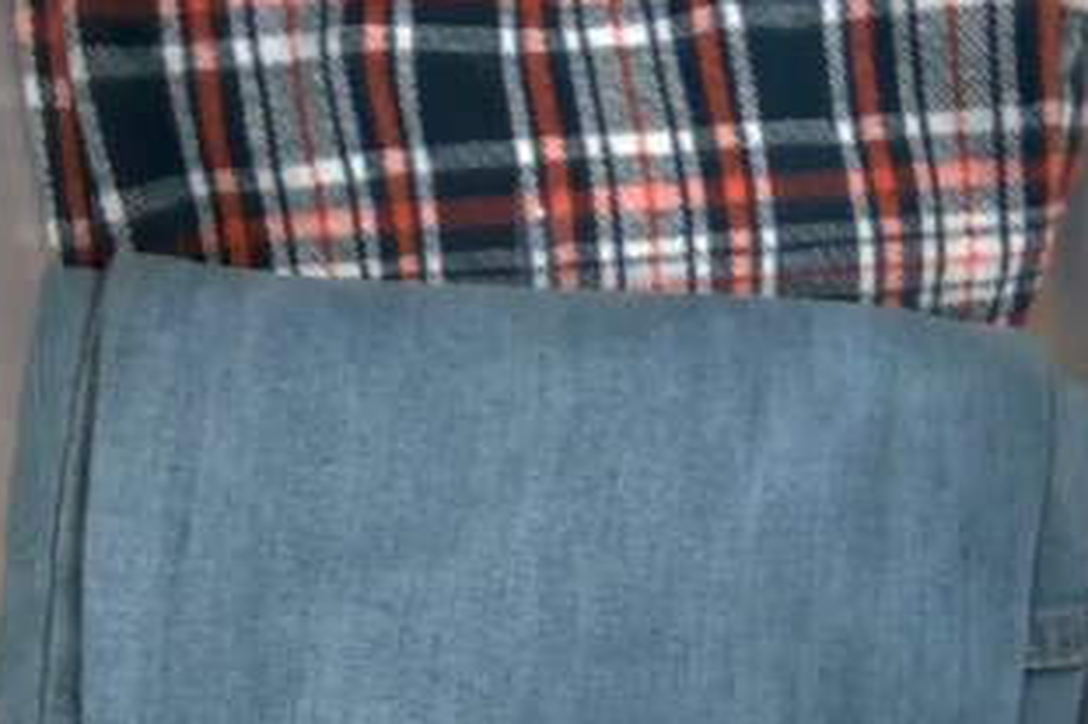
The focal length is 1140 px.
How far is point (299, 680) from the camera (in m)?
0.21
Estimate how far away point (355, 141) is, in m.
0.24
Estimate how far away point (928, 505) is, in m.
0.22
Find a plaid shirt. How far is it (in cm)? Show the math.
Position in the image: (599, 47)
Edge pixels: (26, 62), (1075, 62)
Size in the image = 1075 - 26 = 1049 px
True size ~ 21.9 cm
Depth = focal length * true size / size in the image = 1140 * 21.9 / 1049 = 23.8 cm
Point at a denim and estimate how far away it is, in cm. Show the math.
Position in the image: (645, 550)
Edge pixels: (1, 659), (1082, 659)
Size in the image = 1082 - 1 = 1081 px
True size ~ 21.3 cm
Depth = focal length * true size / size in the image = 1140 * 21.3 / 1081 = 22.5 cm
